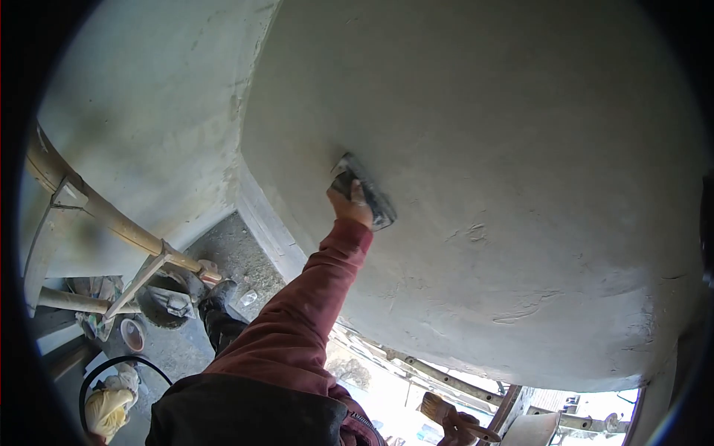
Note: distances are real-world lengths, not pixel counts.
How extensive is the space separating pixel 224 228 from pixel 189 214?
0.846m

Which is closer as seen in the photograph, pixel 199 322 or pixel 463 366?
pixel 463 366

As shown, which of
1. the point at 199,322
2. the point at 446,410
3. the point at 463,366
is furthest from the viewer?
the point at 199,322

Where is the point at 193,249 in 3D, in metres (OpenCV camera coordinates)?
(-1.591, 0.198, 1.619)

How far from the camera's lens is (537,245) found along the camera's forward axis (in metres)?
0.255

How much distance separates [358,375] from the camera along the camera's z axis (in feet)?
17.935

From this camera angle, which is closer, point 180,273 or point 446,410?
point 446,410

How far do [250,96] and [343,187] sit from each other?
0.475 metres

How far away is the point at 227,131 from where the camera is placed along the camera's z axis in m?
0.657

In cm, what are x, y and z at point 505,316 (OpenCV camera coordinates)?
(26.7, 17.3, 36.3)

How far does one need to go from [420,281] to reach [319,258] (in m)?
0.249

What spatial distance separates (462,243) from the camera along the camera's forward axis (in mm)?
357

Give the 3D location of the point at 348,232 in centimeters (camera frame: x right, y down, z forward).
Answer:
(-3.3, 0.7, 38.2)

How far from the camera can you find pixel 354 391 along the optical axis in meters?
1.261

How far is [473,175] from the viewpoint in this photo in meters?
0.276

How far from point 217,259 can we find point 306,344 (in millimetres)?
1950

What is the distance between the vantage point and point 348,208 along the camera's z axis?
15.64 inches

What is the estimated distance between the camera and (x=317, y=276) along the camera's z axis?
0.338 metres

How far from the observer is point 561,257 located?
232mm

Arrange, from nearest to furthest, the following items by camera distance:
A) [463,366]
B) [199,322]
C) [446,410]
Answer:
[446,410] → [463,366] → [199,322]

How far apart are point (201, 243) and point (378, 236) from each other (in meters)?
1.925

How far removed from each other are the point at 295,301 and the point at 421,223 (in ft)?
0.810
